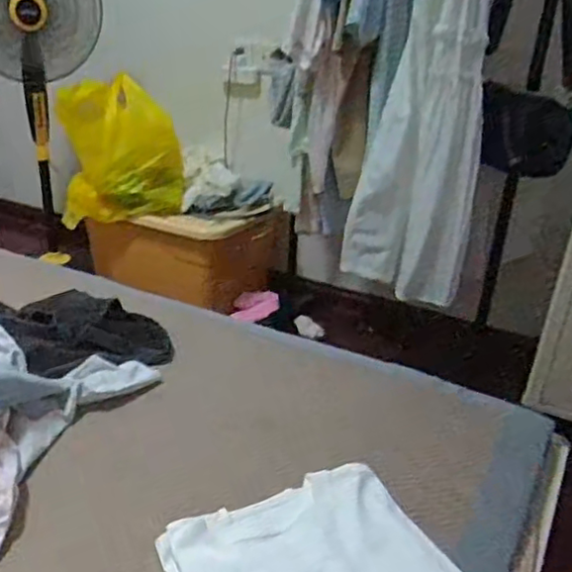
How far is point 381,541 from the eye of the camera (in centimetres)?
67.2

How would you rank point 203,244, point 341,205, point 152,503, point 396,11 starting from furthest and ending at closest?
point 203,244
point 341,205
point 396,11
point 152,503

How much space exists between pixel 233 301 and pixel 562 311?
97.2 cm

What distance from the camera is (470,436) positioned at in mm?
806

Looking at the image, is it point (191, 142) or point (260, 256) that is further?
point (191, 142)

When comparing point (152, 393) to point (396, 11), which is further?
point (396, 11)

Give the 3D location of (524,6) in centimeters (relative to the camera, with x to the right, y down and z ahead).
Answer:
(55.8, -66.2, 162.0)

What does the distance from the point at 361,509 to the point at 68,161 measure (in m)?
2.021

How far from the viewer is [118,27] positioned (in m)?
2.182

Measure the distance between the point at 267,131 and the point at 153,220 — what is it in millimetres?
512

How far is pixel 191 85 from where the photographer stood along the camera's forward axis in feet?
7.312

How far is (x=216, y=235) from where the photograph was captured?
1995 mm

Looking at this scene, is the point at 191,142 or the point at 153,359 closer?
the point at 153,359

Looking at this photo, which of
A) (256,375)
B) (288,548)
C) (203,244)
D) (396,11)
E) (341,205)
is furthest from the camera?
(203,244)

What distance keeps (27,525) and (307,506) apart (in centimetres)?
31.8

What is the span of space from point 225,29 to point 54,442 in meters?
1.716

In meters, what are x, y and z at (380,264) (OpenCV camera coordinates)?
(0.236, -0.052, 1.651)

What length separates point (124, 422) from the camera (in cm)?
84.4

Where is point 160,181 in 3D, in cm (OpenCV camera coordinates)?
(-39.4, -32.7, 195.8)

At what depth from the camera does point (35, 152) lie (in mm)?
2375

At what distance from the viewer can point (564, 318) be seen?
4.961 feet

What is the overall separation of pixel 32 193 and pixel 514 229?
1783mm

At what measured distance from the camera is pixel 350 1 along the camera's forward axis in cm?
152.6
